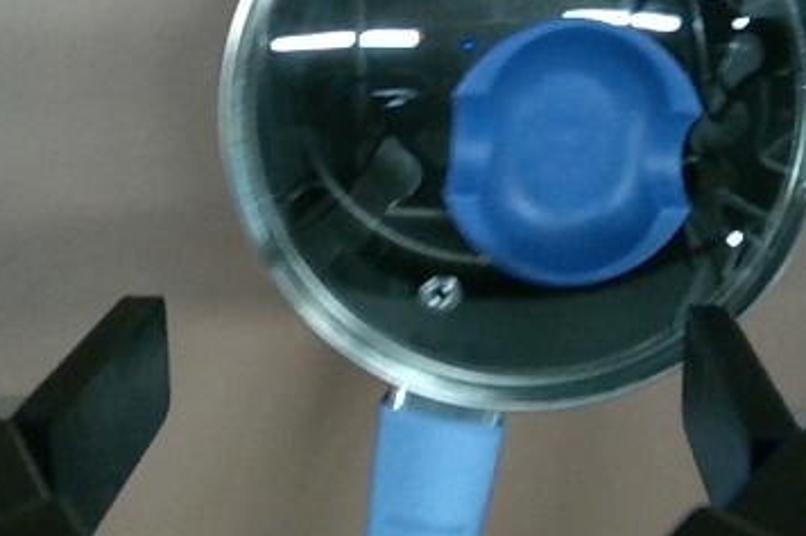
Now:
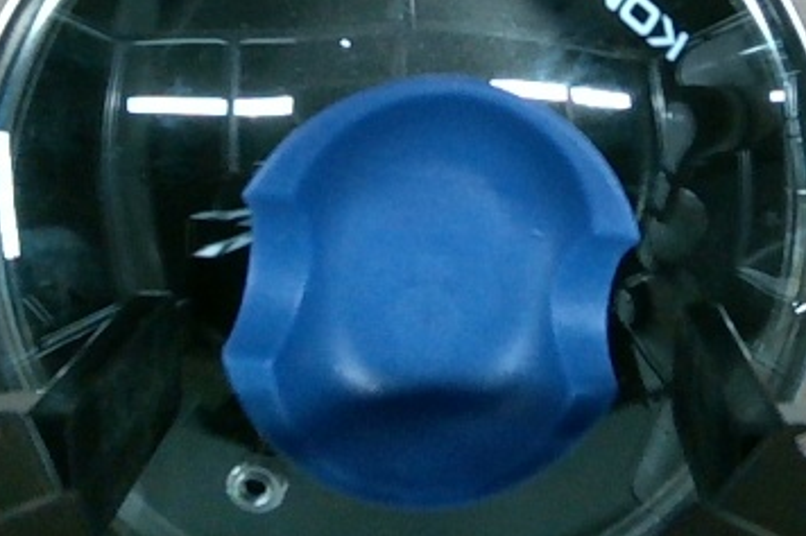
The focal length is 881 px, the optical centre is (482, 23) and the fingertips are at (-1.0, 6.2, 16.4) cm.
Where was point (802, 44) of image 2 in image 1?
out of view
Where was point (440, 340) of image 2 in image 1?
[578, 184]
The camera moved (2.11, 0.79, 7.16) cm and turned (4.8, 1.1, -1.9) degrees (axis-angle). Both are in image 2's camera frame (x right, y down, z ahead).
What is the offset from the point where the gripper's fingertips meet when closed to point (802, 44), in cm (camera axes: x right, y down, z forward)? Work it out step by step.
Same point in image 1: out of view, so can't triangulate
Depth ≈ 18.4 cm
Right of the camera = (x − centre x) × depth ÷ focal length = (802 − 482) × 18.4 ÷ 881 = 6.7 cm
Down from the camera = (y − centre y) × depth ÷ focal length = (44 − 23) × 18.4 ÷ 881 = 0.4 cm
From the fingertips = (right, down, depth) − fingertips = (6.7, 0.4, 18.4) − (-1.0, 6.2, 16.4) = (7.7, -5.8, 2.0) cm
If I closed now, would that point be between the fingertips? no
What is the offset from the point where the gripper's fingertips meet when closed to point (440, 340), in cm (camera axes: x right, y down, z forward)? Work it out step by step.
Same point in image 1: (578, 184)
Lens distortion: small
Corrected for the turn = (578, 184) rotated by (-4.8, -1.1, 1.9) degrees = (556, 264)
Shift in x = 556 − 440 = 116 px
Pixels from centre = 556 − 482 = 74 px
Depth = (focal length × move right − pixels from centre × move ahead) ÷ shift = (881 × 2.11 − 74 × 7.16) ÷ 116 = (1858.91 − 529.84) ÷ 116 = 1329.07 ÷ 116 = 11.5 cm
Right of the camera = (x − centre x) × depth ÷ focal length = (440 − 482) × 11.5 ÷ 881 = -0.5 cm
Down from the camera = (y − centre y) × depth ÷ focal length = (340 − 23) × 11.5 ÷ 881 = 4.1 cm
From the fingertips = (right, down, depth) − fingertips = (-0.5, 4.1, 11.5) − (-1.0, 6.2, 16.4) = (0.5, -2.1, -4.9) cm
If I closed now, would that point be between the fingertips? no
